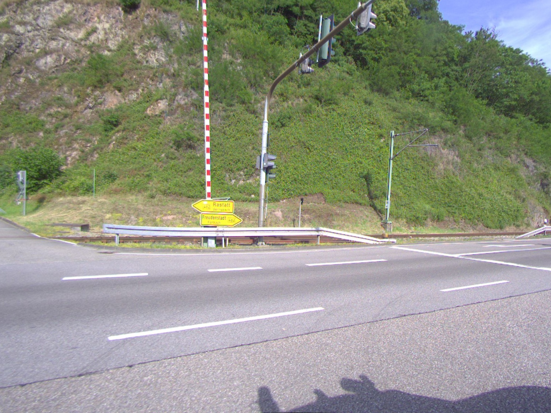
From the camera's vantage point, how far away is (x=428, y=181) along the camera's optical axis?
34.5 metres

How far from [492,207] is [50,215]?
38.5 metres

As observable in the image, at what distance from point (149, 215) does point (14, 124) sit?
23.8 m

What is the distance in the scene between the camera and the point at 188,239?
48.1 ft

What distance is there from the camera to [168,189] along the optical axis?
980 inches

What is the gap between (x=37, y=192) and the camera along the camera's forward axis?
25.4 metres

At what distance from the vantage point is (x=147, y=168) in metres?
26.9

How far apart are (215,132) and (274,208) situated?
9891 mm

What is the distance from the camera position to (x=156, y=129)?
31460mm

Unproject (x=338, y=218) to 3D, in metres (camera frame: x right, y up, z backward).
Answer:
(4.86, -0.89, -25.69)

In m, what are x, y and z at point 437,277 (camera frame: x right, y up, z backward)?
(3.77, -1.59, -7.63)

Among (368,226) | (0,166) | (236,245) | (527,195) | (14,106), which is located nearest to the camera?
(236,245)

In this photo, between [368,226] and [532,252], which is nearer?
[532,252]

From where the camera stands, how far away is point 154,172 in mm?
26245

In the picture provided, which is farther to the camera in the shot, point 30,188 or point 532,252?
point 30,188

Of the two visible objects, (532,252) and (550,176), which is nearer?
(532,252)

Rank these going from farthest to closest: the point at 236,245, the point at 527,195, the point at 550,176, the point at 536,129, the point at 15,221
1. the point at 536,129
2. the point at 550,176
3. the point at 527,195
4. the point at 15,221
5. the point at 236,245

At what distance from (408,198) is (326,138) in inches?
391

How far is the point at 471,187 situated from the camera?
35.7m

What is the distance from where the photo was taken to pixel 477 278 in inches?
297

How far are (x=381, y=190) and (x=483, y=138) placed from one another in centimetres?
2471

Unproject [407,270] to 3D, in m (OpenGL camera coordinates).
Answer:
(3.41, -1.59, -8.48)

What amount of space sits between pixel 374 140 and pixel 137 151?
2334 cm
